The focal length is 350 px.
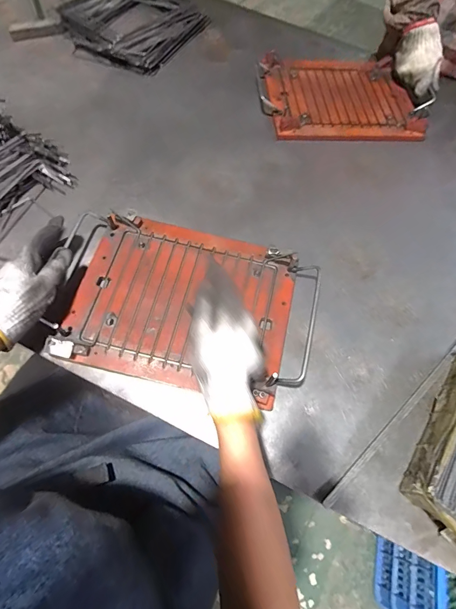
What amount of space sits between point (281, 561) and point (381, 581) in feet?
2.987

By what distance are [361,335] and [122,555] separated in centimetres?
40.3

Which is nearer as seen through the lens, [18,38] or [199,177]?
[199,177]

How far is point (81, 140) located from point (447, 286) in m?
0.690

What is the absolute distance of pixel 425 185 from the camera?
671 millimetres

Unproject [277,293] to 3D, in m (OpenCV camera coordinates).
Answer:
(0.073, -0.016, 0.525)

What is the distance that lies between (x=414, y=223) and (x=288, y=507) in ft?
2.856

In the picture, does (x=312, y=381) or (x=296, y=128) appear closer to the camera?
(x=312, y=381)

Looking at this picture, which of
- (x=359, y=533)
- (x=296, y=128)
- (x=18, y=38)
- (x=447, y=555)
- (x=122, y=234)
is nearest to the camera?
(x=447, y=555)

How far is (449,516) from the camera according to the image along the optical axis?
36.6cm

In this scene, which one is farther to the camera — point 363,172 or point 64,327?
point 363,172

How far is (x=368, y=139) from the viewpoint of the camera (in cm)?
69.6

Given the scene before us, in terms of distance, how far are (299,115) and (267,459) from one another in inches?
25.07

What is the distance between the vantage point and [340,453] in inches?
17.87

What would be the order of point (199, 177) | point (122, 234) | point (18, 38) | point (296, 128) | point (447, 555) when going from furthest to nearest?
point (18, 38) > point (296, 128) > point (199, 177) > point (122, 234) > point (447, 555)

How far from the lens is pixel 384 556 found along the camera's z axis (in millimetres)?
982

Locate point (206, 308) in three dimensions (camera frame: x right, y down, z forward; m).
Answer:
(-0.022, 0.004, 0.370)

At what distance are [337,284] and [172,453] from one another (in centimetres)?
37.7

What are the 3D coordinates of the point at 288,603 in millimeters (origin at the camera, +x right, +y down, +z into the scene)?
(51, 253, 299)

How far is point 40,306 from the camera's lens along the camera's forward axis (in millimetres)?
435

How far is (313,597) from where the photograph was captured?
0.952m

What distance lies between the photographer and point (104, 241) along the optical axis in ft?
1.798

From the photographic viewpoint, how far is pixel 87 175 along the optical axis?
61.1 centimetres
